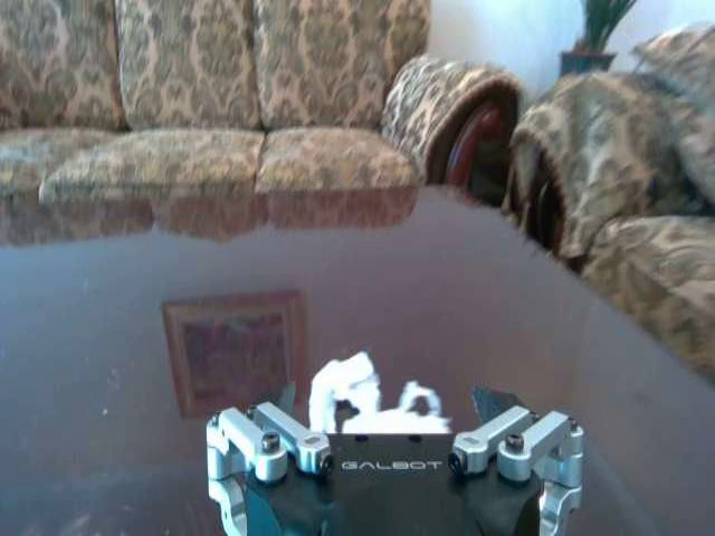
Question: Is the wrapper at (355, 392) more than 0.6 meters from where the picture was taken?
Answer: no

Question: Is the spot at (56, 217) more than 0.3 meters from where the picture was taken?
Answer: yes

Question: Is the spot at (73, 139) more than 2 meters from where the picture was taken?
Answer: no

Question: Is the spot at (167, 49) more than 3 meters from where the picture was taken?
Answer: no

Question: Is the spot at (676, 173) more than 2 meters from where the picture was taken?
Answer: no

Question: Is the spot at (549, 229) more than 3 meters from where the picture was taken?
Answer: no

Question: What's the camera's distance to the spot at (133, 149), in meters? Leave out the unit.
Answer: 1.114

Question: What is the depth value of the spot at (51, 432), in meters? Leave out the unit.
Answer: 0.282

